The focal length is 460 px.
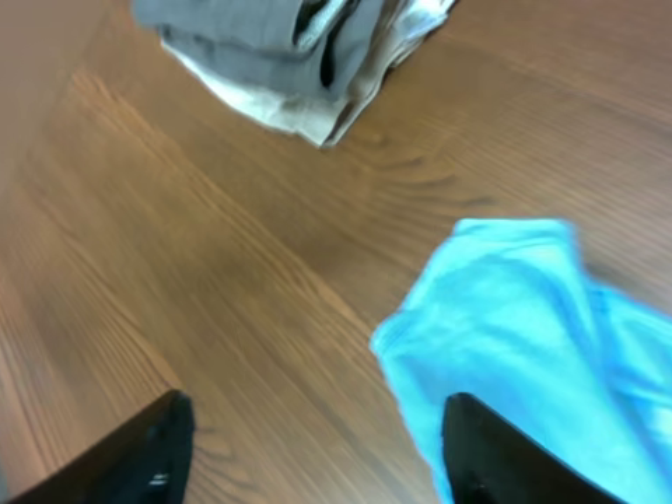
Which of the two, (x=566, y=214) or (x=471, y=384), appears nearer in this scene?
(x=471, y=384)

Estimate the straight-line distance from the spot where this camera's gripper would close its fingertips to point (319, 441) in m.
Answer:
0.269

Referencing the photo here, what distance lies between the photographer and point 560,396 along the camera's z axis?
247 millimetres

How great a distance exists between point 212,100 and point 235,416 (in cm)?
31.2

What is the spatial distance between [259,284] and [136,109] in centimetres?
29.0

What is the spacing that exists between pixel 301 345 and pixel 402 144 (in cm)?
17.7

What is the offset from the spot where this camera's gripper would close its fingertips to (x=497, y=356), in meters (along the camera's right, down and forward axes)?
(0.098, 0.026, 0.172)

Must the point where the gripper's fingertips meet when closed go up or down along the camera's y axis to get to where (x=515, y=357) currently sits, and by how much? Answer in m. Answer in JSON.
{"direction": "down", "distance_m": 0.026}

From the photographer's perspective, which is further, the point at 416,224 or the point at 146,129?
the point at 146,129

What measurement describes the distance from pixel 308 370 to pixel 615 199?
24.1cm

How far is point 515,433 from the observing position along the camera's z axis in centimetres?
7.4

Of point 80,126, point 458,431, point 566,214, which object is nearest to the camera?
point 458,431

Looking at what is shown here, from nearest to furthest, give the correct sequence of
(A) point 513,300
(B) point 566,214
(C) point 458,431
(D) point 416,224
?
1. (C) point 458,431
2. (A) point 513,300
3. (B) point 566,214
4. (D) point 416,224

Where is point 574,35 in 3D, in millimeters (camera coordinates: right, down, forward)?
(162, -147, 314)

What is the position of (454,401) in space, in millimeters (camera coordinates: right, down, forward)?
(23, 29, 90)

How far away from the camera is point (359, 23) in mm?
307

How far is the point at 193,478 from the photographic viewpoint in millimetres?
387

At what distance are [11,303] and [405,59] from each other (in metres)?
0.567

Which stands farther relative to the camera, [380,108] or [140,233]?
[140,233]

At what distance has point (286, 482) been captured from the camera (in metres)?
0.347

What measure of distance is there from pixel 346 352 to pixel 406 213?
11.4 cm

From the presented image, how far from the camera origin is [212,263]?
0.424 metres

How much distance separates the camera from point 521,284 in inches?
10.63

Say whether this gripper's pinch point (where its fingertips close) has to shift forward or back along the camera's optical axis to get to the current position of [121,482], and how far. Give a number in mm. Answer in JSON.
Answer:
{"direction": "back", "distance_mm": 33}

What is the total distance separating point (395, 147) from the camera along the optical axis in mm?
359

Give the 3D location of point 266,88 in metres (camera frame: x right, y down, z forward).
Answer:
(-0.055, -0.128, 0.355)

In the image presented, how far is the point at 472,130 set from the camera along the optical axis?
333 millimetres
